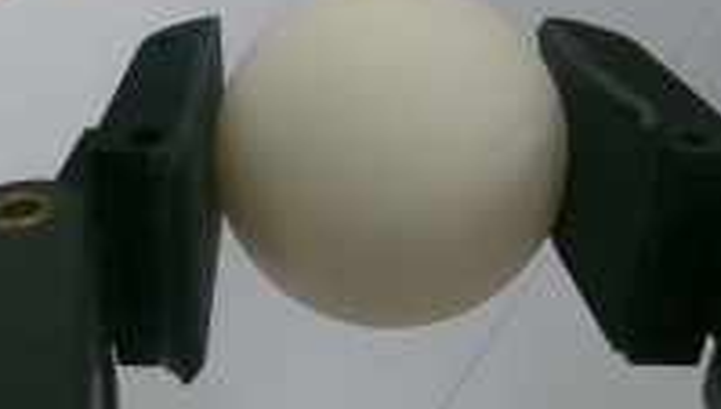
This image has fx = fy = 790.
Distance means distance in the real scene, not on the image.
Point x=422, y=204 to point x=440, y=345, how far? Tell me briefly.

Approximately 19.4cm.

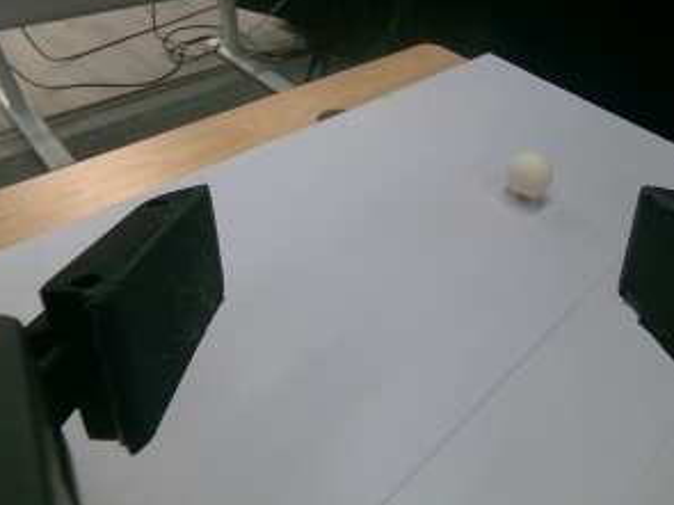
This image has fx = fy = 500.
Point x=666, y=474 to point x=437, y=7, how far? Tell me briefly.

Approximately 157.5cm.

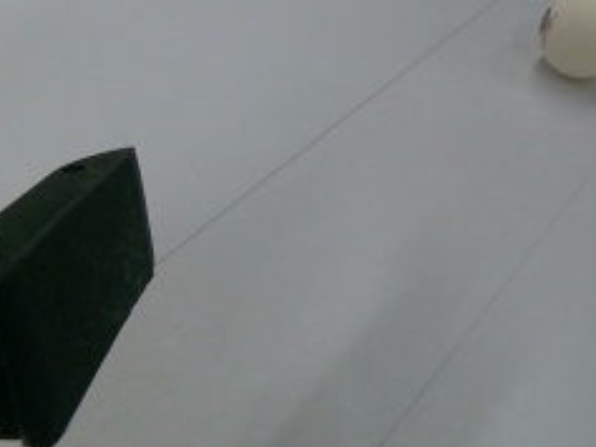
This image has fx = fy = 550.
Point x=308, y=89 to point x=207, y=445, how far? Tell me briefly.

Approximately 14.8cm.

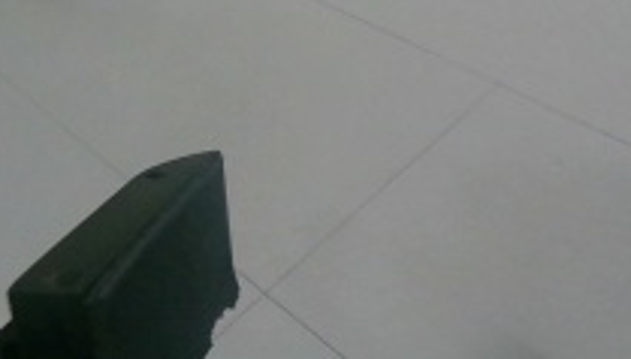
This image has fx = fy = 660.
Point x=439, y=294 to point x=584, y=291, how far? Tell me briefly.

Approximately 3.3cm.

